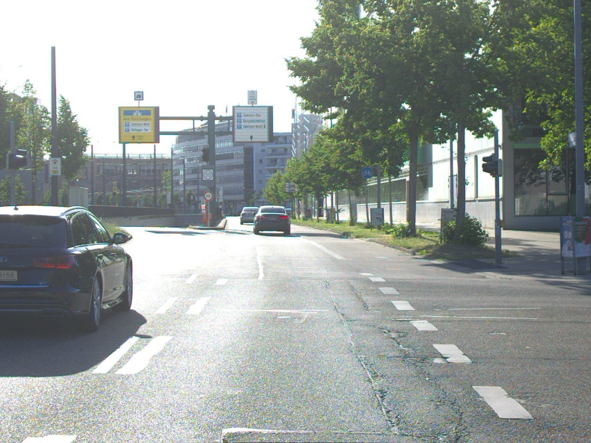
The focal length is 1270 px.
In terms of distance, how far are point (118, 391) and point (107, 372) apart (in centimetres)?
108

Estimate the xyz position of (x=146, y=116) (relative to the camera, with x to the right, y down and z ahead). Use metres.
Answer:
(-9.31, -6.52, 79.08)

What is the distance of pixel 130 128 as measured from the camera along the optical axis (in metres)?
78.6

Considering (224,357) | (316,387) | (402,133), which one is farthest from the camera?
(402,133)

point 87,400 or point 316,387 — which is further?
point 316,387

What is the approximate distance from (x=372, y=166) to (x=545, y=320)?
153ft

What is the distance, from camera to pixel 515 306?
18354 millimetres

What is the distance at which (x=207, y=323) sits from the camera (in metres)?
15.7

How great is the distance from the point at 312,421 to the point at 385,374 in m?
2.48

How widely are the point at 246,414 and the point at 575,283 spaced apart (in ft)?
52.0

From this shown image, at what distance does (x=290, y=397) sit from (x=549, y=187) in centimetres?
5403

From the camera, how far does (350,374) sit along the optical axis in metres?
11.2

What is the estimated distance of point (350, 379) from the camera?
10816mm

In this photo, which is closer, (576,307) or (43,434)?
(43,434)

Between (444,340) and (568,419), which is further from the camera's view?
(444,340)

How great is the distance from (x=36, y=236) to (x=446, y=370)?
452 cm

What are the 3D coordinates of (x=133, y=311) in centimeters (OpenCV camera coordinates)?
(-214, 118, 1673)

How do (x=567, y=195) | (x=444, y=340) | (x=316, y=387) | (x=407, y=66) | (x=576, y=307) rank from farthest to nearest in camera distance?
1. (x=567, y=195)
2. (x=407, y=66)
3. (x=576, y=307)
4. (x=444, y=340)
5. (x=316, y=387)

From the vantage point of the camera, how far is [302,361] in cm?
1201

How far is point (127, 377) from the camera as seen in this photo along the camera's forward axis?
1081 cm

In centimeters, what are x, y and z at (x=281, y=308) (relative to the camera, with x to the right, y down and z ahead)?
(-20, 124, 1820)

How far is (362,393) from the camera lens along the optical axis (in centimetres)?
1008

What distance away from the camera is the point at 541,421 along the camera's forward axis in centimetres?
897
